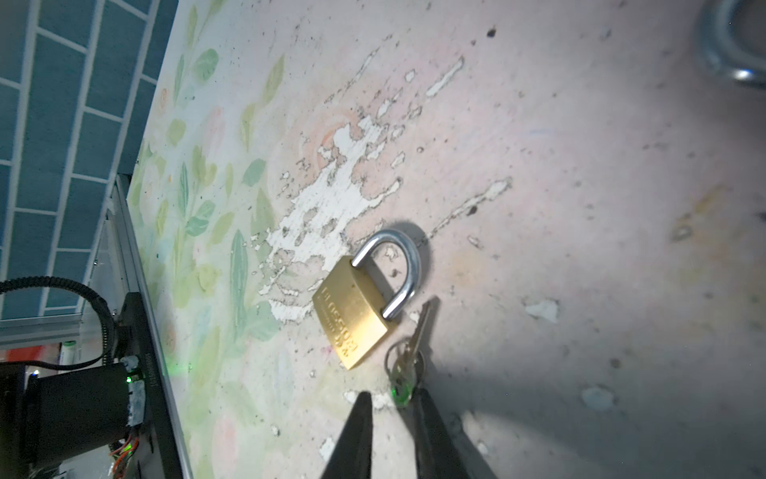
Aligning with the small key at (416, 331). Lateral correction? Vertical correction in cm? No need to be exact. Number only. Count right and down as positive.
Answer:
(1, -2)
would 1 cm of forward travel leave the gripper short of the brass padlock at (352, 315)
Answer:
yes
Please say whether the brass padlock at (352, 315) lies to the right of the robot's hand.
Answer:
no
